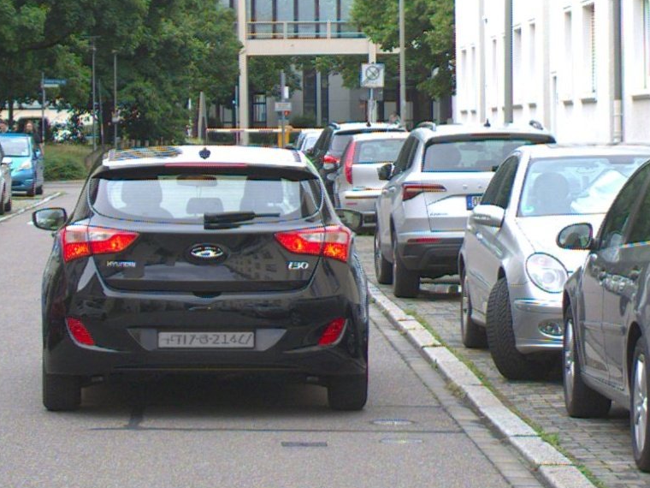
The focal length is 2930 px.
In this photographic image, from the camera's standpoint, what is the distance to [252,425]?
50.6 ft

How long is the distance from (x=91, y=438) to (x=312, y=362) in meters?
1.29

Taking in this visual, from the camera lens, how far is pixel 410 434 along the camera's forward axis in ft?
49.6

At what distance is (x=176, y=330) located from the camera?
15.0 meters

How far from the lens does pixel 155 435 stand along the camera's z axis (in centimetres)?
1486

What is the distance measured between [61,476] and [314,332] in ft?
7.73

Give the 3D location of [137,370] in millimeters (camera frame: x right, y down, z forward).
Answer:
(-970, 648, 15145)

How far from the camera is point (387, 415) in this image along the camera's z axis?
15.8 metres

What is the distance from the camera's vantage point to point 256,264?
49.6 feet

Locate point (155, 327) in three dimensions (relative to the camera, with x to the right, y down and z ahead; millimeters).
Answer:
(-874, 425, 15099)

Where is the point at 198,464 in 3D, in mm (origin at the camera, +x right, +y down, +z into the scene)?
(-587, 1012, 13609)

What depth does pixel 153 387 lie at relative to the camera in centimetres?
1571

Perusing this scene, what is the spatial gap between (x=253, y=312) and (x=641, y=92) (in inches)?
1115

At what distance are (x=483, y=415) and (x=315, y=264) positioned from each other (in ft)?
5.25

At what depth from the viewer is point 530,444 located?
1469 centimetres

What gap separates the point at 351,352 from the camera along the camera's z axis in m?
15.2

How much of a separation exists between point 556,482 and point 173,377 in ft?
9.32

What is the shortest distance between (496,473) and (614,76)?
33.2 metres
